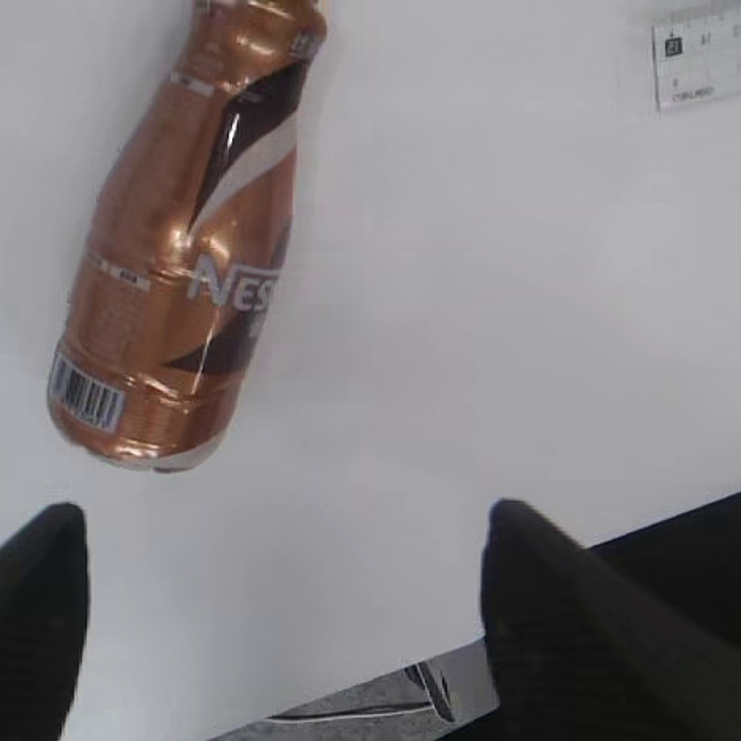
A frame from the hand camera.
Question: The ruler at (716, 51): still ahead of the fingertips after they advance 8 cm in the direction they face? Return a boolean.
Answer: true

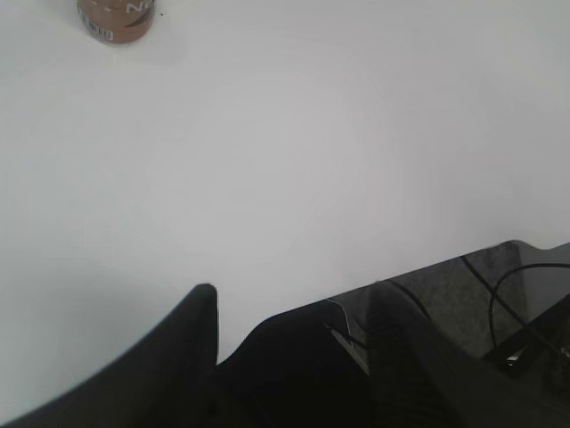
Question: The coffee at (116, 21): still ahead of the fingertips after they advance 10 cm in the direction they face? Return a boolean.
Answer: true

